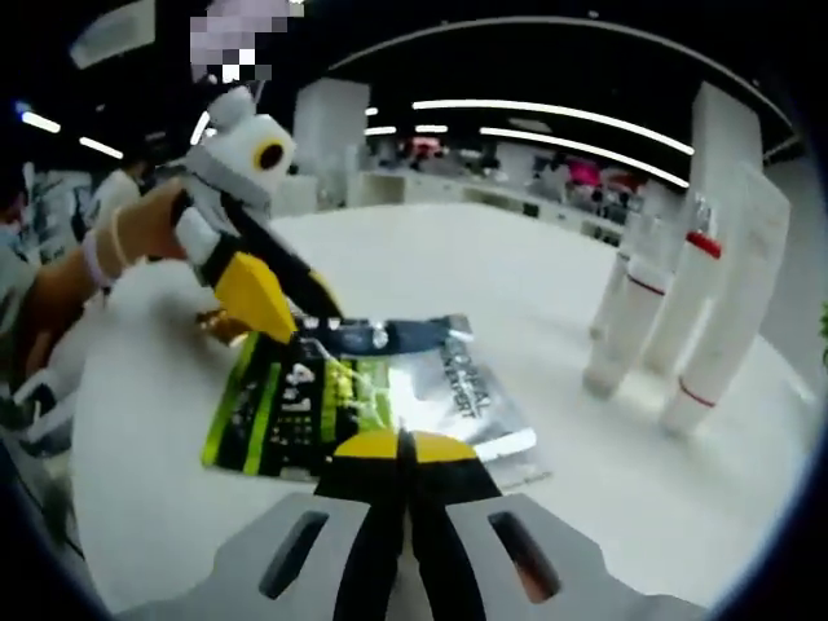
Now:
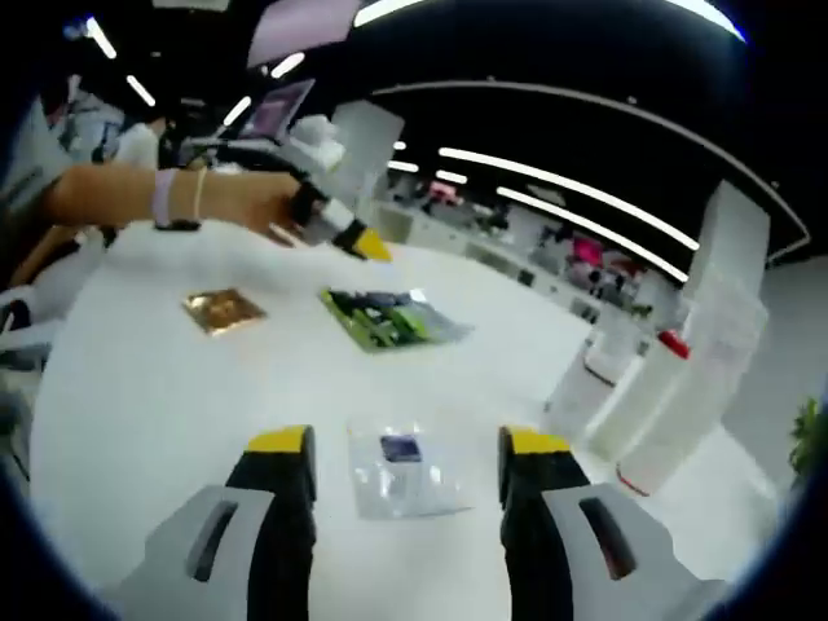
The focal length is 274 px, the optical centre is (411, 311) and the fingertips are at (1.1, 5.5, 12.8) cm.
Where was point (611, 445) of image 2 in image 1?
[664, 360]
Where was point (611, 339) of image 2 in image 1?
[650, 245]
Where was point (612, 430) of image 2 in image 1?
[663, 343]
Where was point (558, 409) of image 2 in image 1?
[613, 329]
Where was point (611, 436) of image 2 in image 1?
[663, 350]
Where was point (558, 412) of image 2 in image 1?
[614, 331]
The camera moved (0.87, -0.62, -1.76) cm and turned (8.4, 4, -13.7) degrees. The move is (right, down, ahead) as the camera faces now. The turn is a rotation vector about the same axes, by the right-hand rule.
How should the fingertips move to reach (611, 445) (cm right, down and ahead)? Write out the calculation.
Match in image 1: (664, 360)
Lens distortion: too large to triangulate
Depth ≈ 18.8 cm
Right of the camera ≈ 19.3 cm
Down from the camera ≈ 12.9 cm
Offset = (right, down, depth) - fingertips = (19.3, 12.9, 18.8) - (1.1, 5.5, 12.8) = (18.2, 7.4, 6.0) cm
Between the fingers? no
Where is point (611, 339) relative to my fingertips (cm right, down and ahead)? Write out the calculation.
Match in image 1: (650, 245)
Lens distortion: too large to triangulate
Depth ≈ 14.1 cm
Right of the camera ≈ 12.8 cm
Down from the camera ≈ 1.8 cm
Offset = (right, down, depth) - fingertips = (12.8, 1.8, 14.1) - (1.1, 5.5, 12.8) = (11.7, -3.7, 1.3) cm
Between the fingers? no
